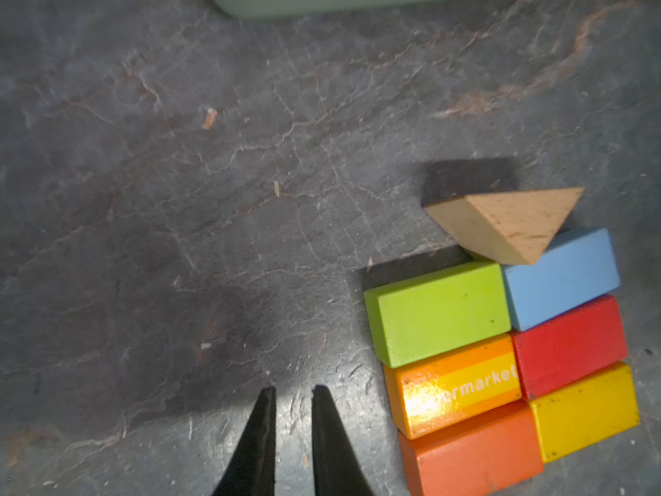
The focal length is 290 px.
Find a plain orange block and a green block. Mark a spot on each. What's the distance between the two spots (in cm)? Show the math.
Plain orange block: pixel (479, 455), depth ~ 12.6 cm
Green block: pixel (433, 312), depth ~ 12.3 cm
Gap in the image plane ~ 6.4 cm
Depth gap = 12.6 - 12.3 = 0.3 cm
Total distance = sqrt(gap in the image plane**2 + depth gap**2) = sqrt(6.4**2 + 0.3**2) = 6.4 cm
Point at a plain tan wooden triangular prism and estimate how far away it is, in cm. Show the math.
Position in the image: (504, 225)
Edge pixels: (504, 192), (509, 264)
Size in the image = sqrt((509 - 504)**2 + (264 - 192)**2) = 72 px
Actual size ~ 3.1 cm
Distance from the camera = focal length * actual size / size in the image = 290 * 3.1 / 72 = 12.5 cm
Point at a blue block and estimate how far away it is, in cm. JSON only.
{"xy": [572, 275], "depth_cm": 13.6}
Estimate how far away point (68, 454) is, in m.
0.112
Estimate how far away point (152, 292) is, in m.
0.117
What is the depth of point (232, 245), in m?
0.123
